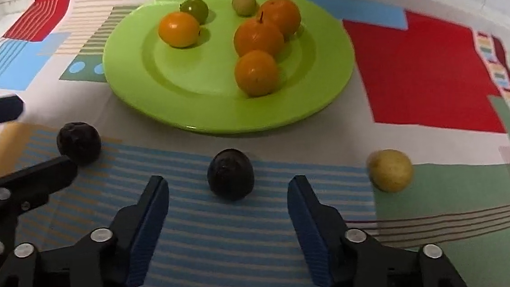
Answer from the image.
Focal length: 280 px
Suppose the yellow-green fruit near (390,168) is dragged straight away from the dark green fruit near (229,174). Which way does it move in the camera's view, left or right? right
Someone named the side of the dark green fruit near (229,174) that the yellow-green fruit near (390,168) is on and got it right. Which side did they name, right or left? right
